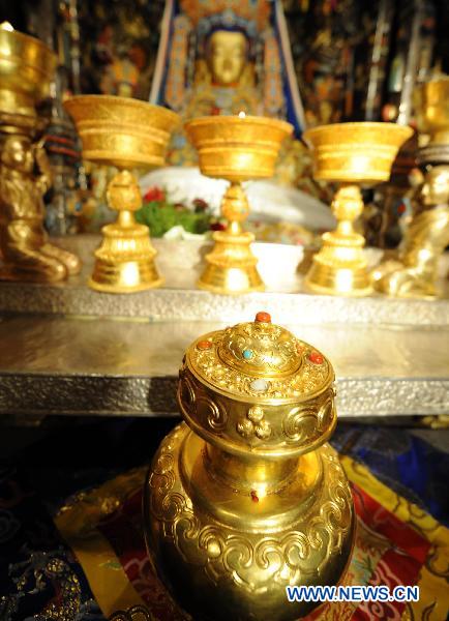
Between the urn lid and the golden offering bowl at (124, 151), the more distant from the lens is the golden offering bowl.
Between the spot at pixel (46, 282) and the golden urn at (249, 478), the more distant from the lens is the spot at pixel (46, 282).
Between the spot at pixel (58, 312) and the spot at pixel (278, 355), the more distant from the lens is the spot at pixel (58, 312).
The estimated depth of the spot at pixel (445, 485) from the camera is 77.4 cm.
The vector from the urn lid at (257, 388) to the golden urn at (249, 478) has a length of 10.6 cm.
